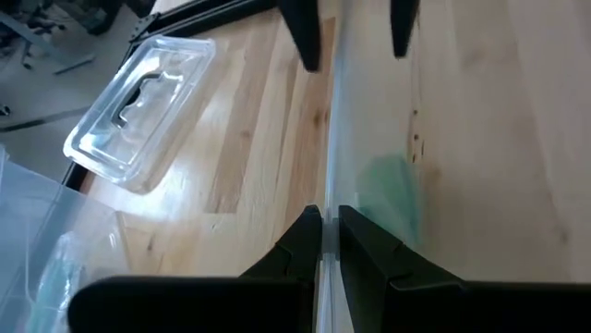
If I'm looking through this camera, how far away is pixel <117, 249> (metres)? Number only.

0.371

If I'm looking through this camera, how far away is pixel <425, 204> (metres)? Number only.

0.241

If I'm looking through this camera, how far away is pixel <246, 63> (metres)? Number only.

0.427

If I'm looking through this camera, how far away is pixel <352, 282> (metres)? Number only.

0.082

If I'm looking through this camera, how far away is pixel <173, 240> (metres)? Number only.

0.339

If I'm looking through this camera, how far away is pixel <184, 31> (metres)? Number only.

0.522

